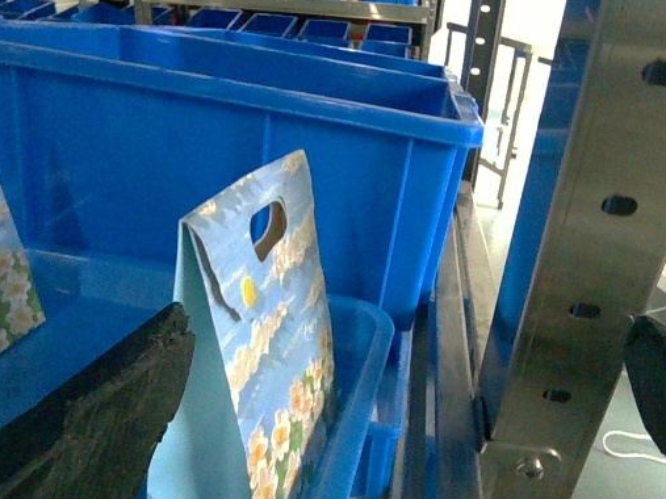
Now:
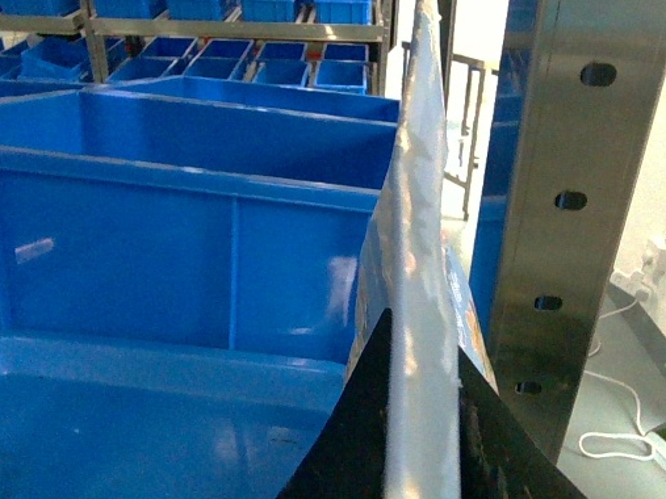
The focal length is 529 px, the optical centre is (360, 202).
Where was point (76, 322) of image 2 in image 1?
[99, 239]
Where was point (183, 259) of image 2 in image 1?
[211, 177]
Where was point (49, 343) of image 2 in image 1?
[70, 257]
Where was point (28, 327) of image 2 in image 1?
[51, 241]
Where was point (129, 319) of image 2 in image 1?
[152, 239]
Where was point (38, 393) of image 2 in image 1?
[57, 304]
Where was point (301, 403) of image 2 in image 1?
hidden
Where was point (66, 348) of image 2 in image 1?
[87, 264]
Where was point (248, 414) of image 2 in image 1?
hidden
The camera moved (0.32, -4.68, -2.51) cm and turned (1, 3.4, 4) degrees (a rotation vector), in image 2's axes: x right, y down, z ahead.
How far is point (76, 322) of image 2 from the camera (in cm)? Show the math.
Same point in image 1: (99, 239)
Lens distortion: small
Without the rotation = (99, 239) rotated by (-1, -3.4, -4) degrees = (62, 269)
Shift in y = 269 - 322 = -53 px
Pixels from centre = 269 - 202 = 67 px
Depth = (focal length × move down - pixels from centre × move ahead) / shift = (529 × (-4.68) - 67 × (-2.51)) / (-53) = (-2475.72 - (-168.17)) / (-53) = -2307.55 / (-53) = 43.5 cm
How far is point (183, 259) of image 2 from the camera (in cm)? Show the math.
Same point in image 1: (211, 177)
Lens distortion: small
Without the rotation = (211, 177) rotated by (-1, -3.4, -4) degrees = (176, 198)
Shift in y = 198 - 259 = -61 px
Pixels from centre = 198 - 202 = -4 px
Depth = (focal length × move down - pixels from centre × move ahead) / shift = (529 × (-4.68) - (-4) × (-2.51)) / (-61) = (-2475.72 - 10.04) / (-61) = -2485.76 / (-61) = 40.8 cm
